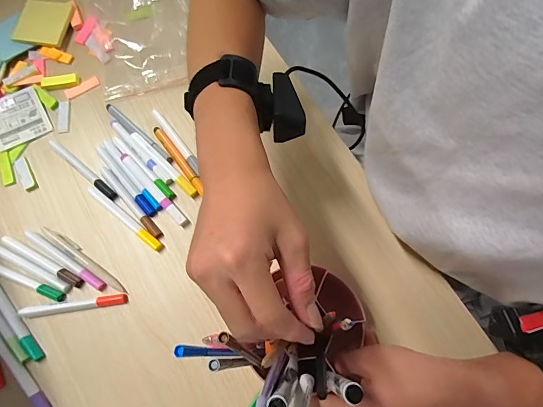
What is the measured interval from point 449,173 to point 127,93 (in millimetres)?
451

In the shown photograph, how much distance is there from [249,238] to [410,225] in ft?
0.78

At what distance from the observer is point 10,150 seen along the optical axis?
0.51 m

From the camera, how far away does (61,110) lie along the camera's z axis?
53.5 centimetres

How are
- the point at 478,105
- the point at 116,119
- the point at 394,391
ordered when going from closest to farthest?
the point at 478,105 < the point at 394,391 < the point at 116,119

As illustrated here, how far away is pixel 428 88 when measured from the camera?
306mm

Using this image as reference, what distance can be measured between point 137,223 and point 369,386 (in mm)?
330

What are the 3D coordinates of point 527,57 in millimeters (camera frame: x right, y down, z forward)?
(154, -88, 219)

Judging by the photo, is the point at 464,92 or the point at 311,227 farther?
the point at 311,227

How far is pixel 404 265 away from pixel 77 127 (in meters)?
0.49

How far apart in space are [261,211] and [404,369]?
0.21m

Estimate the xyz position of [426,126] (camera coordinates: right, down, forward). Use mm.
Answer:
(140, -70, 330)

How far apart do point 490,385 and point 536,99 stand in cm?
24.0

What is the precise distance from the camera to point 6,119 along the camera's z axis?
521mm

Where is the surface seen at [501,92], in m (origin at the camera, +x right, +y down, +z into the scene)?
(0.154, -0.074, 0.244)

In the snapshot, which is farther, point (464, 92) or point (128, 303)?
point (128, 303)

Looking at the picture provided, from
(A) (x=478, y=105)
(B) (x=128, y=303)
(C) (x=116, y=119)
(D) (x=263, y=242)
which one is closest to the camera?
(D) (x=263, y=242)

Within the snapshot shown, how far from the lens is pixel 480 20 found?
0.763 feet

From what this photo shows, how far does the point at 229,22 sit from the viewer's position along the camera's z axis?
13.16 inches

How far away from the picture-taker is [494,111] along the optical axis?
0.841 feet

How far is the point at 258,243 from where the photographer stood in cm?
22.8

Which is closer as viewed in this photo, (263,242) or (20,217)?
(263,242)

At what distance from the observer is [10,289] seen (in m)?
0.45
